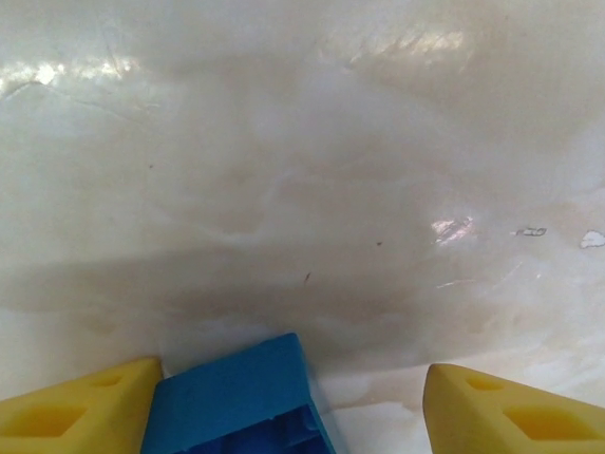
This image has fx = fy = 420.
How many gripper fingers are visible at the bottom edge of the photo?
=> There are two gripper fingers visible.
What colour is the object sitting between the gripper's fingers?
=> Blue.
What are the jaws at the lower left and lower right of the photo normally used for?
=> They are used for grasping and holding objects.
Is the lone blue brick at x=239, y=416 less than 40 mm out from the lens? Answer yes or no.
=> No.
